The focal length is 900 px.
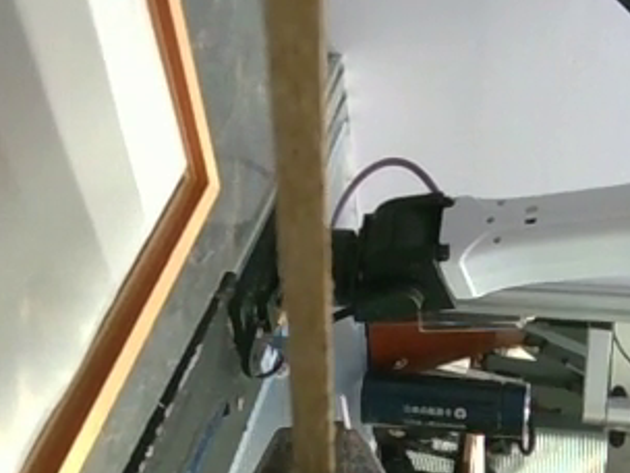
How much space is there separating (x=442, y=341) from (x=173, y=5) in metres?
0.746

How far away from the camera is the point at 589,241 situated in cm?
60.8

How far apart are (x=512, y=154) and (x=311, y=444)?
93.6 centimetres

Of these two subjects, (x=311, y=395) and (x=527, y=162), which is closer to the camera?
(x=311, y=395)

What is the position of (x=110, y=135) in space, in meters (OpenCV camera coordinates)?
(-0.101, -0.049, 0.453)

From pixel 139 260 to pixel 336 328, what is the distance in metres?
0.494

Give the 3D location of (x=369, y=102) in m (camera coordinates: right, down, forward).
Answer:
(0.059, -0.141, 0.985)

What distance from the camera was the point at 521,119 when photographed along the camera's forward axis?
37.51 inches

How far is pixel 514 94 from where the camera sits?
0.938 m

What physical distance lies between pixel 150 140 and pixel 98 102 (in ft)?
0.194

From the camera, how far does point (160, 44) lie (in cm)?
50.7

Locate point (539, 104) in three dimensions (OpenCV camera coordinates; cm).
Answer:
(23.2, -13.4, 94.0)

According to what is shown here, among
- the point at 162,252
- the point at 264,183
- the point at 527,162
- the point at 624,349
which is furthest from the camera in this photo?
the point at 624,349

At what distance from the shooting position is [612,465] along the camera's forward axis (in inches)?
47.95

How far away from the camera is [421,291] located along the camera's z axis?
665mm

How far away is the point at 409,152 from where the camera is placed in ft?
3.311

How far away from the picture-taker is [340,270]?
69.5 cm

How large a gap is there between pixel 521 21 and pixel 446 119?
13.1 cm

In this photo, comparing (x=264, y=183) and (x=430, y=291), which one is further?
(x=264, y=183)

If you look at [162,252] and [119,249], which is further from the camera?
[162,252]

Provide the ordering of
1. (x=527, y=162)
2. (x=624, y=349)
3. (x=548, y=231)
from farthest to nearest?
(x=624, y=349) → (x=527, y=162) → (x=548, y=231)

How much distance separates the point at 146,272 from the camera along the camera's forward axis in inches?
19.13

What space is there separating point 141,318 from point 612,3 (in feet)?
1.974
